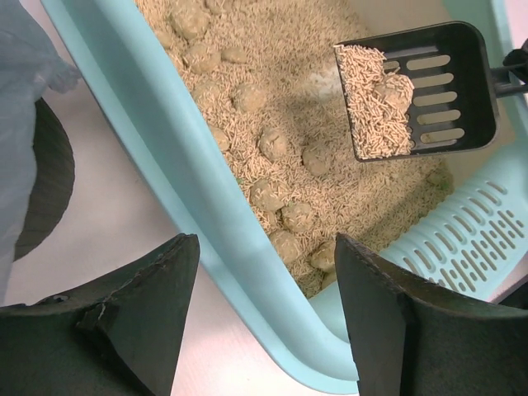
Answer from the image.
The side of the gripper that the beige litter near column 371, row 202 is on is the right.
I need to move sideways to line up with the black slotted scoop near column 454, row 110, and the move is 14.8 cm right.
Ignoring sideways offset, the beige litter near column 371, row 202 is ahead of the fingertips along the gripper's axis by 14.8 cm.
